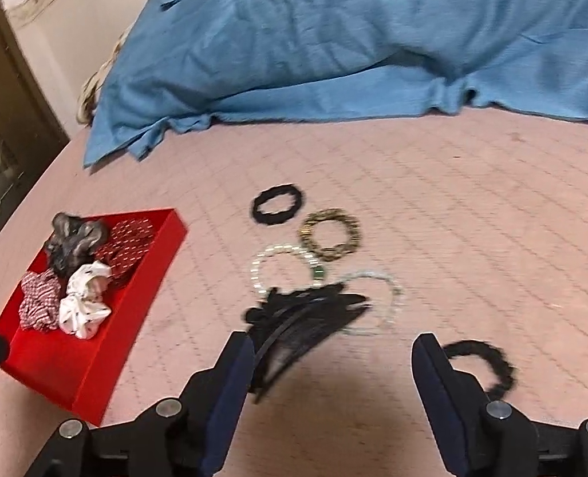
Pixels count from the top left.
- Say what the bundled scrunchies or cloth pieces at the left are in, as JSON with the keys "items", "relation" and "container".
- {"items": "bundled scrunchies or cloth pieces", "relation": "in", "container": "red box"}
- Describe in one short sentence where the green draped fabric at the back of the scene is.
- The draped fabric along the back of the scene is blue, not green.
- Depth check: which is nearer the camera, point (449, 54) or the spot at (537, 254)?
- The spot at (537, 254).
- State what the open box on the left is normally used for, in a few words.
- Holding or storing small items
